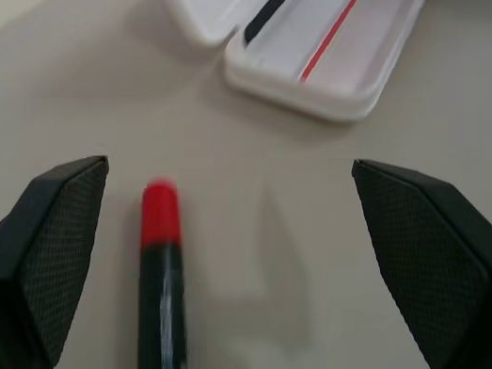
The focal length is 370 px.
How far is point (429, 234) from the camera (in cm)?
6.9
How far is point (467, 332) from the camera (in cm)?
6.0
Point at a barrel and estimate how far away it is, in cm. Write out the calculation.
Pixel: (160, 285)
Endpoints: (139, 274), (182, 274)
Apparent size = 182 − 139 = 43 px
Physical size ≈ 1.8 cm
Depth = focal length × physical size ÷ apparent size = 370 × 1.8 ÷ 43 = 15.5 cm
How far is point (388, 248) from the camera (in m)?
0.084
